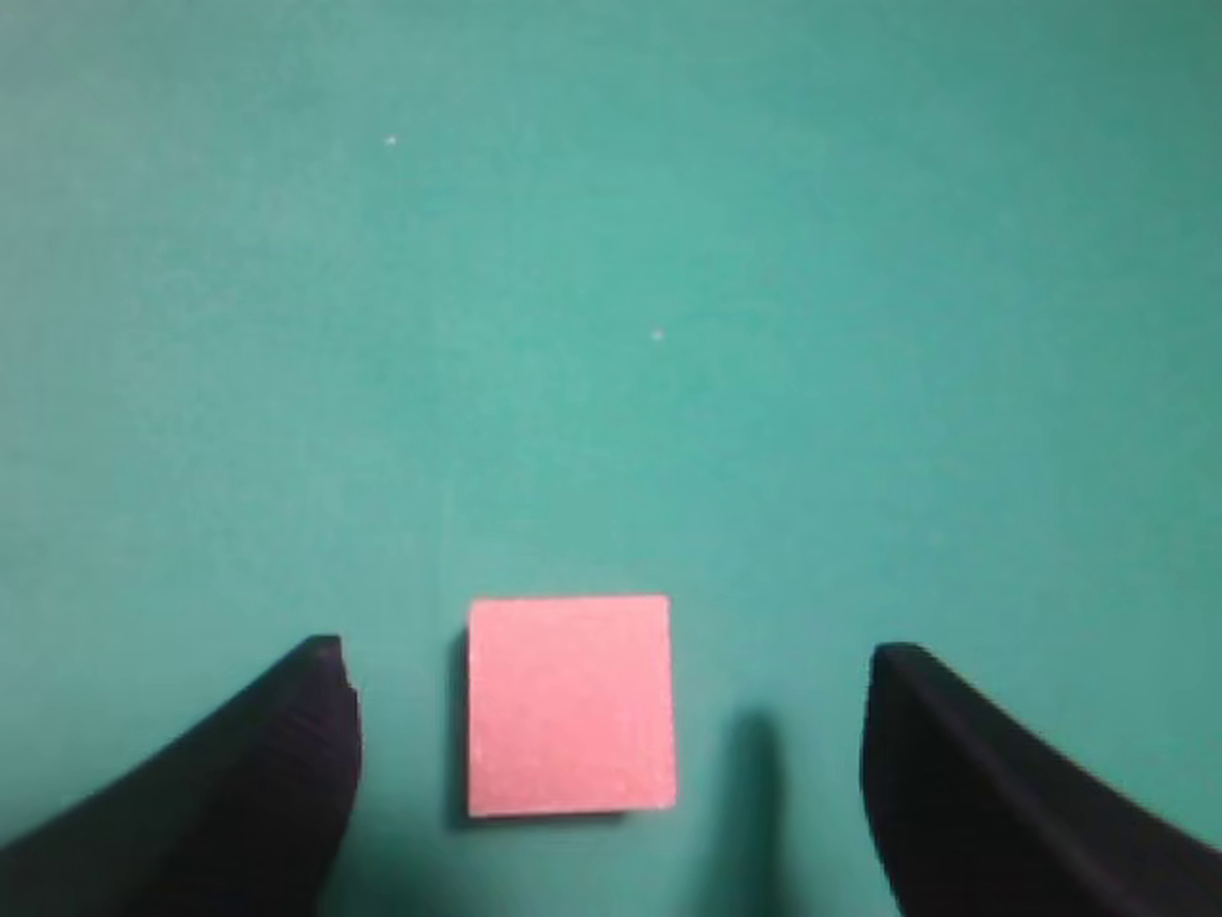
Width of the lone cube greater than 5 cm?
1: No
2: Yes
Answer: 1
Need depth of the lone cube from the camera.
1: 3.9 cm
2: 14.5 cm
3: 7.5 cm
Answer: 2
